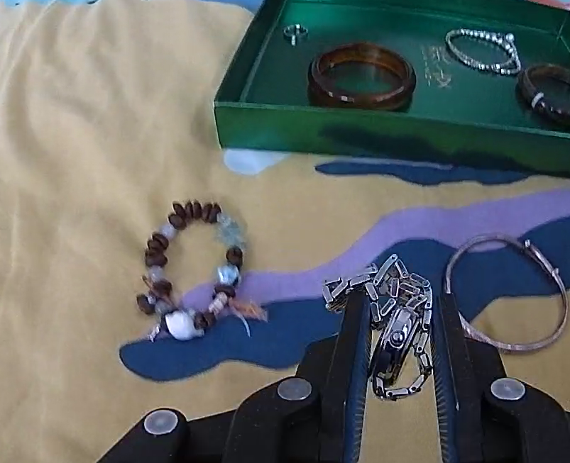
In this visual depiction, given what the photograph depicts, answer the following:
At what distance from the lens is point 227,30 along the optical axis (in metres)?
0.35

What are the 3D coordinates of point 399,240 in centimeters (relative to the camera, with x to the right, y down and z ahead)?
(5.8, 0.5, 21.7)

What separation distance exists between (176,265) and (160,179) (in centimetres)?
6.1

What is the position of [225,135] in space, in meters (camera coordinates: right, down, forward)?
(-0.037, -0.057, 0.258)

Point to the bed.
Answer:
[1, 147]

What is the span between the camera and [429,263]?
21.0 centimetres

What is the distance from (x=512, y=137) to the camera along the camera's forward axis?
0.742 ft

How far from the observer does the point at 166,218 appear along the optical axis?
0.24 meters

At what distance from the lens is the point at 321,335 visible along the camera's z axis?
0.633 feet

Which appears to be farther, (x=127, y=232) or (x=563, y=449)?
(x=127, y=232)

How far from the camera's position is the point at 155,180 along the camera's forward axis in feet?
0.83

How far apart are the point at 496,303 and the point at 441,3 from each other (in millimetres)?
311

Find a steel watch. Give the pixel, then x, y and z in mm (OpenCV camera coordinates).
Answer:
[399,339], at (31, 30, 115)

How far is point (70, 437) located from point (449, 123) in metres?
0.26

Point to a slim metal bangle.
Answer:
(508, 300)

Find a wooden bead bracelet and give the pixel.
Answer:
[196, 268]

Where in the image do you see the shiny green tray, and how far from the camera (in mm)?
(434, 136), 236 mm

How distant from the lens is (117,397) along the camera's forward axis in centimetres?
18.4

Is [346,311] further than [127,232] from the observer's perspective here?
No

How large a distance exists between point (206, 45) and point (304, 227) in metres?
0.20

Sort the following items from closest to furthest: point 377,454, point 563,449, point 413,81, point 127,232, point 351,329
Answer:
point 563,449, point 351,329, point 377,454, point 127,232, point 413,81

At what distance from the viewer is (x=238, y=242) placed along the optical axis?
0.23 meters
